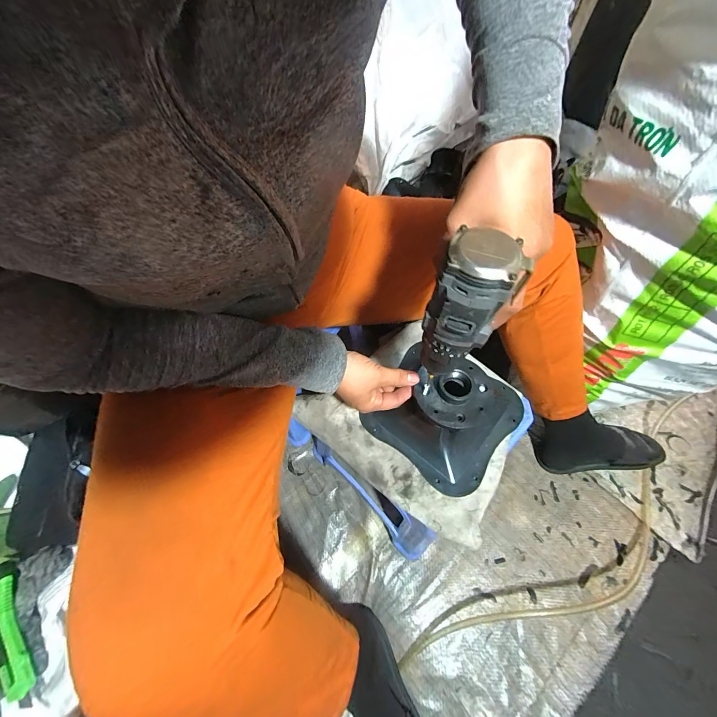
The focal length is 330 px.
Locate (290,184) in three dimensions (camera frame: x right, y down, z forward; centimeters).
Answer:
(-4.0, -10.3, 19.3)

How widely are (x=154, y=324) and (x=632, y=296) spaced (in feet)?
2.039

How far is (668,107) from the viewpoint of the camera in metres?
0.343

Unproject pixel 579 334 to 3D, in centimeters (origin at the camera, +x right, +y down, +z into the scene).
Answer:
(35.7, -3.8, 52.7)

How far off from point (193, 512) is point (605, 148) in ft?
1.994

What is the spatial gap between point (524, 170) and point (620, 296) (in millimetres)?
384

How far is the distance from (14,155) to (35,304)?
11.6 centimetres

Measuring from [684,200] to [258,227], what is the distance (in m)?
0.455

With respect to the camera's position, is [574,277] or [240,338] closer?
[240,338]

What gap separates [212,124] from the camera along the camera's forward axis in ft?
0.576

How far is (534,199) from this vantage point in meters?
0.237

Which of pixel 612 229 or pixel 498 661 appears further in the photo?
pixel 498 661

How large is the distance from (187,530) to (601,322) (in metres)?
0.638

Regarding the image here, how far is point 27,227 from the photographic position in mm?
124

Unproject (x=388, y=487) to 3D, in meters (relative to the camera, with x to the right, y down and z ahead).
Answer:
(0.038, 0.163, 0.412)

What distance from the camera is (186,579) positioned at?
0.752 ft

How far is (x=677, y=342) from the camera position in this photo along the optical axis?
1.643ft

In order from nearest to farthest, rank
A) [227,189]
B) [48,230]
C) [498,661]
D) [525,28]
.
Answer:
1. [48,230]
2. [227,189]
3. [525,28]
4. [498,661]

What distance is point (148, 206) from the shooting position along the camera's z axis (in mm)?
157

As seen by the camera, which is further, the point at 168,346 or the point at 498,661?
the point at 498,661

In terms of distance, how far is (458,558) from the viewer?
1.958ft

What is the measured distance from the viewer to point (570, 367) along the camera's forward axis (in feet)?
1.759

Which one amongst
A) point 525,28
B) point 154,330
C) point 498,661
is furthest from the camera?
point 498,661
